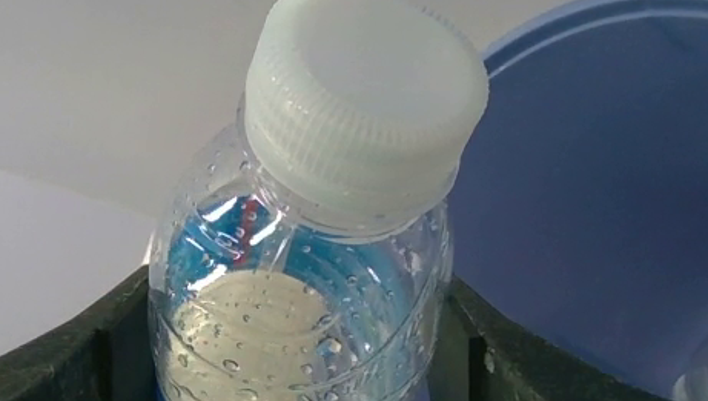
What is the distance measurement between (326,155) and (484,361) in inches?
1.45

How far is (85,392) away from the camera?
91mm

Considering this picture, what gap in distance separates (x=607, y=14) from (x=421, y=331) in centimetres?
16.8

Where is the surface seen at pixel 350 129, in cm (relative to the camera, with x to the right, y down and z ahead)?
(-0.1, -1.0, 9.5)

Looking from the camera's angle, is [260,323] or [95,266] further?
[95,266]

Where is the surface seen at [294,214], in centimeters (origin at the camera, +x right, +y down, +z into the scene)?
(-1.0, 0.2, 10.8)

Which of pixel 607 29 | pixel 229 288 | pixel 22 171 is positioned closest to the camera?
pixel 229 288

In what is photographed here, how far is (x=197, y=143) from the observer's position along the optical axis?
29.47 inches

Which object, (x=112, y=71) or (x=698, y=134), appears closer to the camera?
(x=698, y=134)

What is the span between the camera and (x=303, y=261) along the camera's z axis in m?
0.110

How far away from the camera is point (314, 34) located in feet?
0.333

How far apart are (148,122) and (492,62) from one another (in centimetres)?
51.4

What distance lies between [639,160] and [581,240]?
0.056 m

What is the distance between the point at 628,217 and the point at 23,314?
88.1cm

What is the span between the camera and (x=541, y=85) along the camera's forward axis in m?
0.285

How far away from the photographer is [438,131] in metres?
0.099

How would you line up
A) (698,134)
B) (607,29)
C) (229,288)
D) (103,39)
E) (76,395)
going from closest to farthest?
(76,395)
(229,288)
(607,29)
(698,134)
(103,39)

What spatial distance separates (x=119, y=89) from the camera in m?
0.652

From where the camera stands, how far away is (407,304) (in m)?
0.122

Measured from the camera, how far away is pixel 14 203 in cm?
96.9

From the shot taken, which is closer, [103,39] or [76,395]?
[76,395]

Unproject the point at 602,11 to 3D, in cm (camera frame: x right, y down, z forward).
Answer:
(8.9, -6.8, 24.2)

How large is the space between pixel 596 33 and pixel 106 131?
63.2 cm
